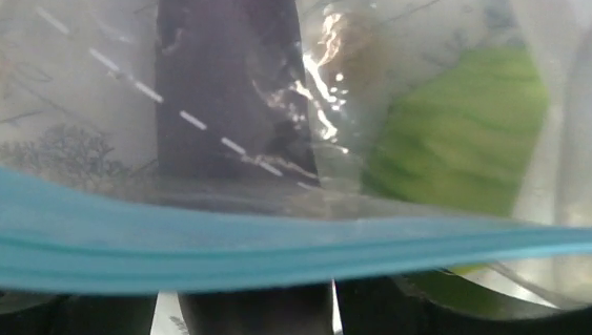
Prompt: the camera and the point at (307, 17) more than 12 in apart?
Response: no

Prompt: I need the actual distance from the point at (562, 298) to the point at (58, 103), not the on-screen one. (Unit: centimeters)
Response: 24.8

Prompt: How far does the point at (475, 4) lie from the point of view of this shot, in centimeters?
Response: 17.6

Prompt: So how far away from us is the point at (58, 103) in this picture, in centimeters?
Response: 13.0

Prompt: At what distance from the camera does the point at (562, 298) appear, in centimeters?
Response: 24.1

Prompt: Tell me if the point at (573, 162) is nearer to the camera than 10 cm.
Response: no

